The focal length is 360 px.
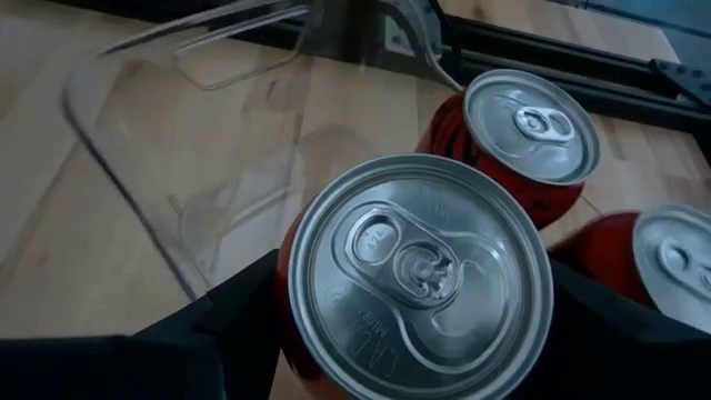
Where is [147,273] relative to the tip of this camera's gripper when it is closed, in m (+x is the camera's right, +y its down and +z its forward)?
(-0.124, 0.020, 0.083)

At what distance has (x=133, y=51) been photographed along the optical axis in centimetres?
26.2

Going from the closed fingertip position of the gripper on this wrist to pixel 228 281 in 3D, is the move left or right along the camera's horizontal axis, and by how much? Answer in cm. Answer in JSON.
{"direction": "left", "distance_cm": 4.0}

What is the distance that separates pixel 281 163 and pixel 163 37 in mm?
145

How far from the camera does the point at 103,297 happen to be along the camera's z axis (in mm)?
183

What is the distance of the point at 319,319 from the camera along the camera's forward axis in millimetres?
72

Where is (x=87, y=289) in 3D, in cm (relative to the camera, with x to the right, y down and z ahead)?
(-13.9, 4.5, 18.3)

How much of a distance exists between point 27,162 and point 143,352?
24.1cm

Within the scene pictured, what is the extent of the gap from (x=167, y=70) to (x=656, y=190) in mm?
390

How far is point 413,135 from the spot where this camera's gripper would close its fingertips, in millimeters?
179

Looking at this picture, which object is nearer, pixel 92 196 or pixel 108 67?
pixel 92 196

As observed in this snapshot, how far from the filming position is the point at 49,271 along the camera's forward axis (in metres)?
0.184

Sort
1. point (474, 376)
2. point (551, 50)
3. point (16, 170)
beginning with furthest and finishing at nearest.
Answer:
point (551, 50) → point (16, 170) → point (474, 376)

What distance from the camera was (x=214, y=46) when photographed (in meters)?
0.279

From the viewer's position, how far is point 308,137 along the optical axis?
0.831 feet

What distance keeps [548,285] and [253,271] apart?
67mm

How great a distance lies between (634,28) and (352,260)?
470mm

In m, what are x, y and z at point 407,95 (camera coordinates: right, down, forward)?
(0.038, -0.085, 0.290)

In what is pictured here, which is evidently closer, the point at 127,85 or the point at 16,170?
the point at 16,170

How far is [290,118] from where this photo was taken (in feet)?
0.848

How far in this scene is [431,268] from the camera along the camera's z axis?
2.97 inches

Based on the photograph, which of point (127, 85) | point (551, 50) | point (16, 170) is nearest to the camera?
point (16, 170)

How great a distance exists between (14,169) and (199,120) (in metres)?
0.104

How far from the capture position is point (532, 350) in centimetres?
7.0

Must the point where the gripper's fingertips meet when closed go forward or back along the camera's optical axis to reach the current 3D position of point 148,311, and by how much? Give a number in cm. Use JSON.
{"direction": "forward", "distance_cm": 7.4}

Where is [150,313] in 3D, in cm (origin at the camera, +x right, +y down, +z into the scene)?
(-10.7, 5.7, 18.3)

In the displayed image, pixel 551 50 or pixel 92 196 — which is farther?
pixel 551 50
